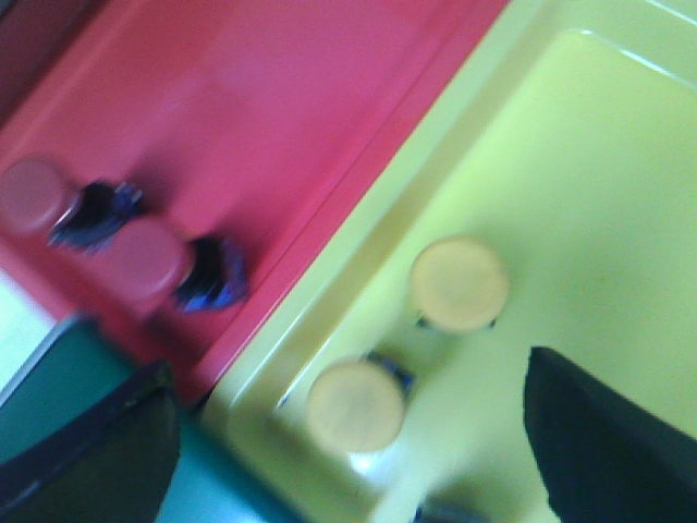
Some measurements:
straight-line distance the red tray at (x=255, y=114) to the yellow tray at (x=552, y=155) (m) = 0.171
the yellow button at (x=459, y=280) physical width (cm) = 3.7
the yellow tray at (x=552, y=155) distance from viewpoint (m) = 0.287
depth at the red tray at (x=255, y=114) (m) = 0.323
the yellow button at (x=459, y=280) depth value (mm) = 208
